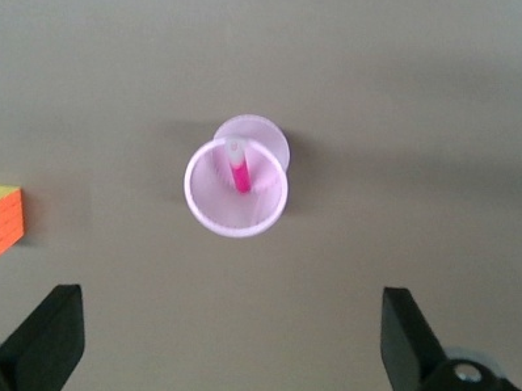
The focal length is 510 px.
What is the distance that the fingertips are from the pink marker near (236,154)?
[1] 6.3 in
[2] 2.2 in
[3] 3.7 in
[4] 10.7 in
4
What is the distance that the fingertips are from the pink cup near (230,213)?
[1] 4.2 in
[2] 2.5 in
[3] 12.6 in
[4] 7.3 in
3
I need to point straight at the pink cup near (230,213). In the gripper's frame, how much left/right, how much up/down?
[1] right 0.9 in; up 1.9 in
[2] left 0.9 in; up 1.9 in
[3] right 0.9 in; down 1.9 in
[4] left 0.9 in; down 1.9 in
4
